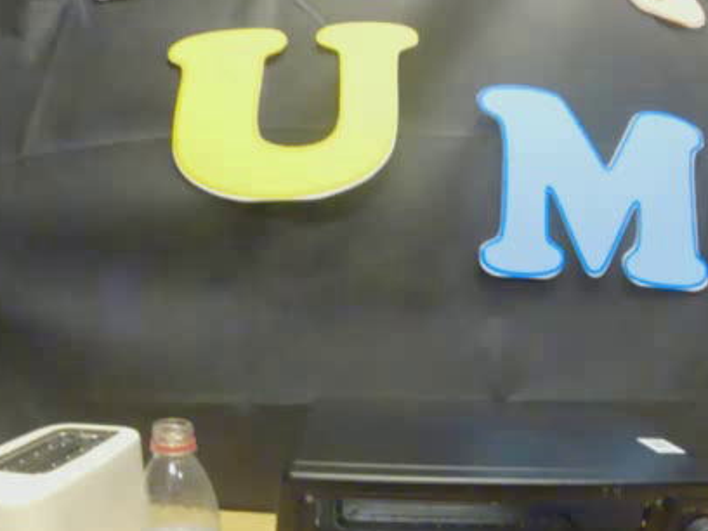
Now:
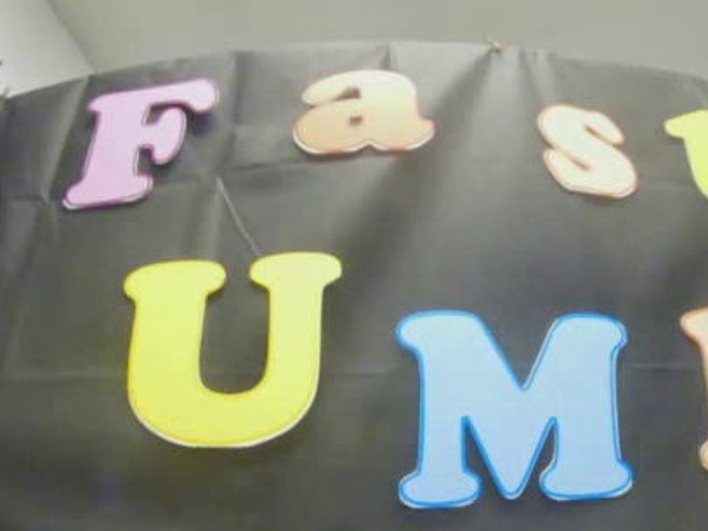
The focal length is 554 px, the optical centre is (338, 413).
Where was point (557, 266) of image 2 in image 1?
[634, 71]
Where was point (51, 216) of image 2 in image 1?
[78, 9]
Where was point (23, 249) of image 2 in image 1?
[45, 41]
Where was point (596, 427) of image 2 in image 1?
[676, 218]
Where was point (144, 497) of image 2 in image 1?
[190, 268]
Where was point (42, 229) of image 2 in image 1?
[67, 22]
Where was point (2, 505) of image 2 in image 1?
[19, 297]
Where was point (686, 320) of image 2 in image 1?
out of view
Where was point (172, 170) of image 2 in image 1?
out of view
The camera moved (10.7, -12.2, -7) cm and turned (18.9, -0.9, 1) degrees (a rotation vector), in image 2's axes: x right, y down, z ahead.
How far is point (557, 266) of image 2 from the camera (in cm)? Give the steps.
In image 1: (634, 71)
Lens distortion: too large to triangulate
Depth by eye ≈ 84.5 cm
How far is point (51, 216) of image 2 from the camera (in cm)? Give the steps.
In image 1: (78, 9)
Lens distortion: too large to triangulate
Depth by eye ≈ 92.2 cm
